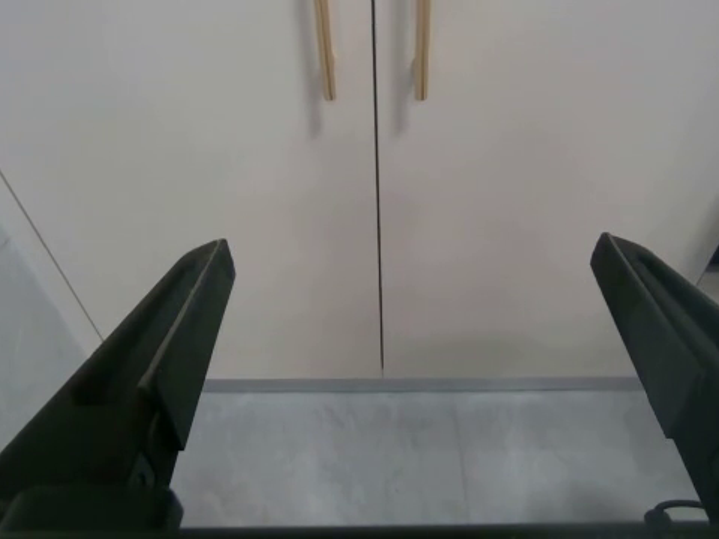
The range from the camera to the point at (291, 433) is 76cm.
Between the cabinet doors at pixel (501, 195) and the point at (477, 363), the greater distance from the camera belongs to the point at (477, 363).
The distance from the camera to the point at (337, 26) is 39cm.
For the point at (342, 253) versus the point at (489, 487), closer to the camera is the point at (342, 253).
